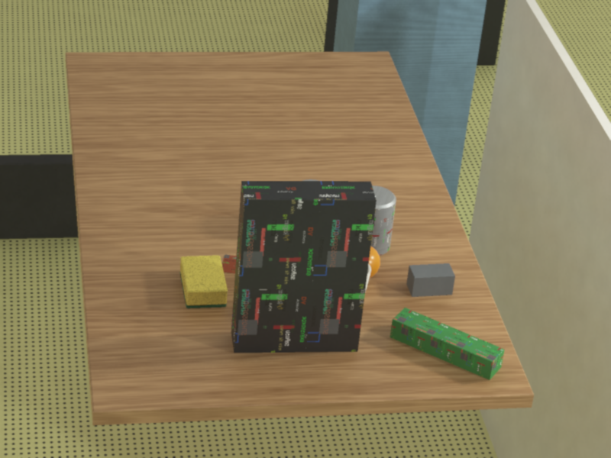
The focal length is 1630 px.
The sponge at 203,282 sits 2.77 metres from the camera.
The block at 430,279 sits 2.83 metres from the camera.
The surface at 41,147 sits 4.74 metres from the camera.
